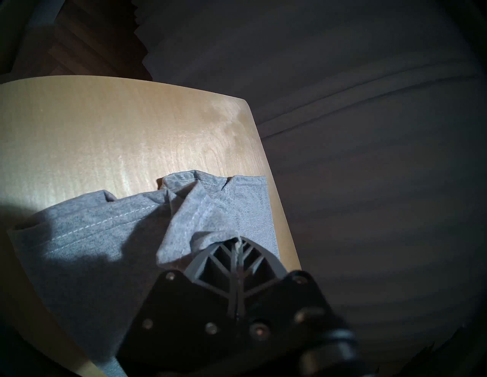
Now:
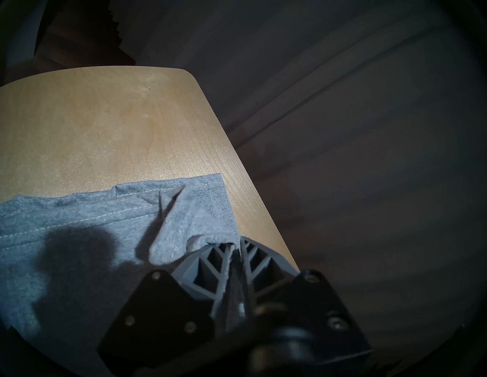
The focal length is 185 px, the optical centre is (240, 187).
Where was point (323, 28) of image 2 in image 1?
[327, 72]
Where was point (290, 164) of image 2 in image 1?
[279, 174]
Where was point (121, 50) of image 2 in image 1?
[136, 36]
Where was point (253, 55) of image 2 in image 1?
[265, 79]
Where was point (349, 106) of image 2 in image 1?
[333, 137]
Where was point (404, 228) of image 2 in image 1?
[360, 236]
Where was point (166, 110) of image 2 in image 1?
[239, 132]
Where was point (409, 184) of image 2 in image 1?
[368, 203]
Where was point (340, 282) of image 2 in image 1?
hidden
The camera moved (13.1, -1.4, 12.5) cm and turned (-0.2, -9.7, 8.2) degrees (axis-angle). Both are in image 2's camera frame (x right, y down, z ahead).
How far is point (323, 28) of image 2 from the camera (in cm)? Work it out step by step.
Same point in image 1: (327, 72)
Lens distortion: too large to triangulate
Depth by eye ≈ 51.4 cm
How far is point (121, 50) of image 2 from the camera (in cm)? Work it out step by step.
Same point in image 1: (136, 36)
Lens distortion: too large to triangulate
Depth by eye ≈ 103.6 cm
